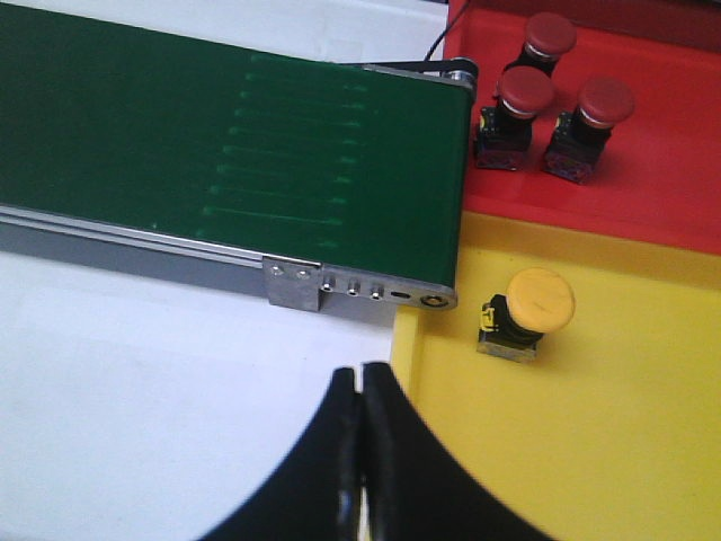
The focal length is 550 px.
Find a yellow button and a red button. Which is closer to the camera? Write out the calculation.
Yellow button: pixel (539, 298), depth ≈ 30.8 cm
Red button: pixel (549, 30), depth ≈ 40.3 cm
Comparison: 30.8 < 40.3
Answer: yellow button
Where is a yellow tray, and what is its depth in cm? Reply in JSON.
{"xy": [594, 436], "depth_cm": 34.9}
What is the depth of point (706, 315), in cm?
39.3
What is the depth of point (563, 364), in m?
0.37
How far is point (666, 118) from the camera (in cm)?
47.1
